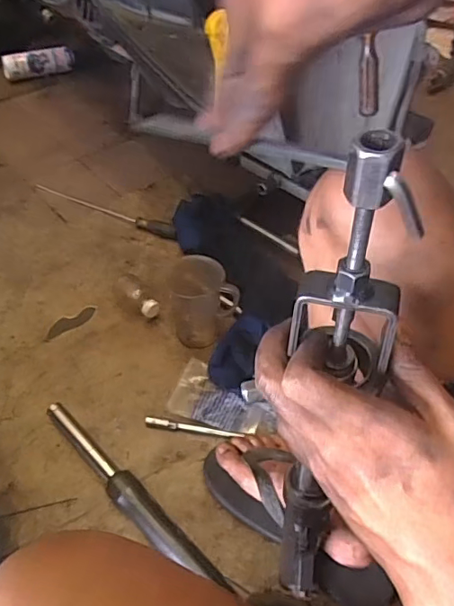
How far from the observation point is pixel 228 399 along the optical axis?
2.535ft

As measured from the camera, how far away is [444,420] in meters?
0.235

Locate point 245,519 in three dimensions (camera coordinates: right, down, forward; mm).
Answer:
(24, 283, 650)

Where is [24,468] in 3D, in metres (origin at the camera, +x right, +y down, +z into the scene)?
(-0.291, 0.238, 0.711)

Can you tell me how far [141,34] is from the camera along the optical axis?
1013 mm

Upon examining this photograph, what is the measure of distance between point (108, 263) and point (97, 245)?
7.3 centimetres

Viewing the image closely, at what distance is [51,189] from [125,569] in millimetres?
1140

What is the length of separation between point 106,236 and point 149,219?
0.325 feet

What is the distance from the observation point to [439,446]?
22.8 centimetres

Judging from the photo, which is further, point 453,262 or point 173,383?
point 173,383

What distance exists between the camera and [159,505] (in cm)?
64.8

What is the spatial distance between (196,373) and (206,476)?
0.590ft

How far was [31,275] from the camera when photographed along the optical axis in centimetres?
100.4

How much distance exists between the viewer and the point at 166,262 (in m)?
1.028

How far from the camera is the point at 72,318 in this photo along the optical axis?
0.925 metres

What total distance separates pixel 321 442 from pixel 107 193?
3.496 ft

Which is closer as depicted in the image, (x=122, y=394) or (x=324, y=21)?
(x=324, y=21)

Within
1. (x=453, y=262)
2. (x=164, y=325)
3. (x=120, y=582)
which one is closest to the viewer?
(x=120, y=582)

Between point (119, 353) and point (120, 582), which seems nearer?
point (120, 582)

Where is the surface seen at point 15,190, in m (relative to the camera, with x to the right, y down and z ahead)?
(-0.501, -0.265, 1.210)

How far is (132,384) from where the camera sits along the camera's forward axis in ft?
2.667

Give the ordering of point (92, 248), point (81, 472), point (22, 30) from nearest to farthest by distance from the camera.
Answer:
point (81, 472), point (92, 248), point (22, 30)
